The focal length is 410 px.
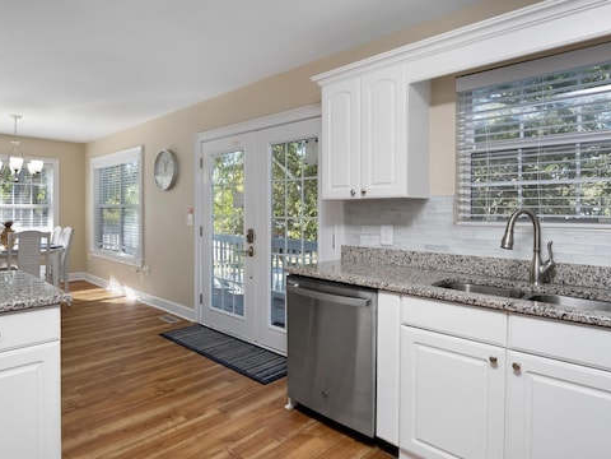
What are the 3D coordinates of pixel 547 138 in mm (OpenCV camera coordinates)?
(1242, -470, 2237)

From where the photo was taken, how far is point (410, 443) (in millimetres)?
2028

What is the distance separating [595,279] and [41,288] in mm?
2498

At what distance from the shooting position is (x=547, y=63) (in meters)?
2.20

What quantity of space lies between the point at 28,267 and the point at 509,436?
4.58 metres

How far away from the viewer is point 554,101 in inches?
87.3

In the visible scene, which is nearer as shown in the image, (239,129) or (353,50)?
(353,50)

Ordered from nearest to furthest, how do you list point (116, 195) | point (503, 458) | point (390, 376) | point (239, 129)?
point (503, 458) < point (390, 376) < point (239, 129) < point (116, 195)

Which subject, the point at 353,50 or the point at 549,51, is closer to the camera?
the point at 549,51

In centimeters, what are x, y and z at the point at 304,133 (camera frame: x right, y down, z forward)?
(-1, -76, 327)

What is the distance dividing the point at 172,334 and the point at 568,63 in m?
3.64

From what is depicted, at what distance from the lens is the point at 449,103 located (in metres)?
2.52

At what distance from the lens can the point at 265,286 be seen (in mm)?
3603

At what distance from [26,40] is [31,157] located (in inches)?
162

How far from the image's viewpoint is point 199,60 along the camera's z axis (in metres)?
3.18

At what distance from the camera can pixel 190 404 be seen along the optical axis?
2.56 meters

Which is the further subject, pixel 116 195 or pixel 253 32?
pixel 116 195

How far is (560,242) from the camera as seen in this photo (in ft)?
7.07

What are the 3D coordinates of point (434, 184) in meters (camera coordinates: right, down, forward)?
(0.78, -0.28, 2.58)

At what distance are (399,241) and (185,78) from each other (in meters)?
2.37

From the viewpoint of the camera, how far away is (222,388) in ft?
9.25

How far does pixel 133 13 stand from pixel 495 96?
2178 mm

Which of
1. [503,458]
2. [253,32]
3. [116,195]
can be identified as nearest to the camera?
[503,458]
